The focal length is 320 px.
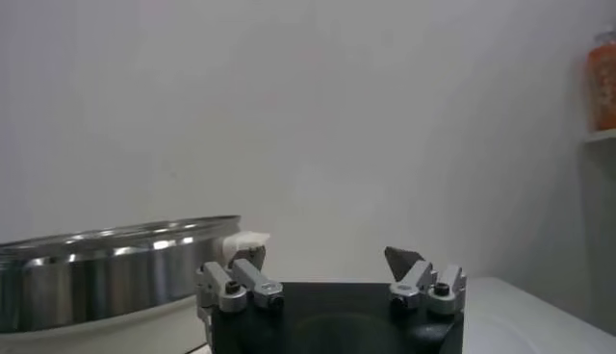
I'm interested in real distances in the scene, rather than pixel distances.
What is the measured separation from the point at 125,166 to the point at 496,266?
0.81m

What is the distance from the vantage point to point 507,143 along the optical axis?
66.0 centimetres

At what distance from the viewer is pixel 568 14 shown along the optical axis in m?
0.65

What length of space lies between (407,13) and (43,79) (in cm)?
76.5

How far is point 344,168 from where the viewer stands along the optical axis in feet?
2.18

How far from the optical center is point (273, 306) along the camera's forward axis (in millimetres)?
144

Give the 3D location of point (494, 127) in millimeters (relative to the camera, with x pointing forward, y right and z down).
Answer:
(658, 384, -116)

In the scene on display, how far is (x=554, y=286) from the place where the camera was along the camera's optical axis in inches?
26.35

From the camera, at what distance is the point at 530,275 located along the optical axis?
667 mm

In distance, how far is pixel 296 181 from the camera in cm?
66.2

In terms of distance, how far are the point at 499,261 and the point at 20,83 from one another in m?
1.07

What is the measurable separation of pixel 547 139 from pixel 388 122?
13.28 inches

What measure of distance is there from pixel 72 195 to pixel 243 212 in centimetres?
36.2

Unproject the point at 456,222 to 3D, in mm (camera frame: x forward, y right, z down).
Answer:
(665, 308, 83)

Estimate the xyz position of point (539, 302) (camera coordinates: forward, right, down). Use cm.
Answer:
(45.9, 33.5, 17.5)

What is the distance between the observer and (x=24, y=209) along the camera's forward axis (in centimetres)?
66.0

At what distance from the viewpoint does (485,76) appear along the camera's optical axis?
65.5 centimetres

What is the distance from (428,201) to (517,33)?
0.40m
